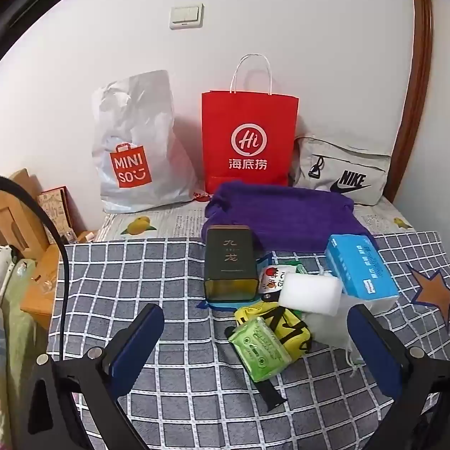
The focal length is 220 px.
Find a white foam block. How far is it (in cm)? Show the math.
Pixel: (304, 292)
Edges: (307, 311), (313, 275)
Size in the image = √((313 − 307)² + (311 − 275)²) = 36 px
True size ≈ 4.9 cm
Depth = focal length × true size ÷ size in the image = 220 × 4.9 ÷ 36 = 29.9 cm
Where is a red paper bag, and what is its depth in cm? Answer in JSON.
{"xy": [248, 129], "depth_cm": 47.2}
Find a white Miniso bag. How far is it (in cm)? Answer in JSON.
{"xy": [145, 170], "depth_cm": 40.8}
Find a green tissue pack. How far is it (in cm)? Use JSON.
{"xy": [264, 356], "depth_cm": 23.9}
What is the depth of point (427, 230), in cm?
64.5
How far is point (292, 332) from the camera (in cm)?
29.0
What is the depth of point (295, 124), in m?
0.473
